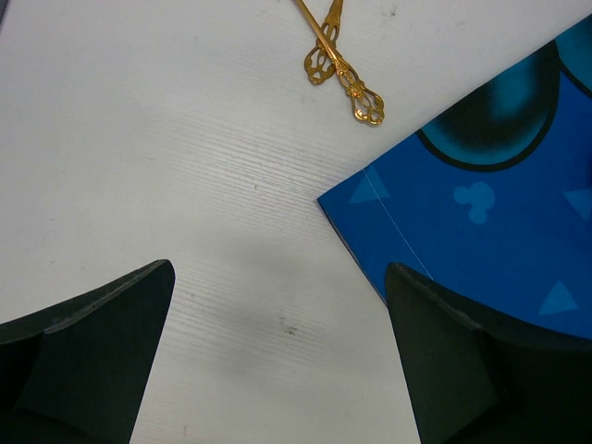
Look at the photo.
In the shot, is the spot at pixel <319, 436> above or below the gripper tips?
below
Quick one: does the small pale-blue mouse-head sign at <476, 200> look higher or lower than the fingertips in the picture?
higher
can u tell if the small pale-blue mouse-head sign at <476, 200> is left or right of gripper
right
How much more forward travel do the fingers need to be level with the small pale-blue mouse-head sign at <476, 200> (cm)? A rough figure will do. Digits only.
13
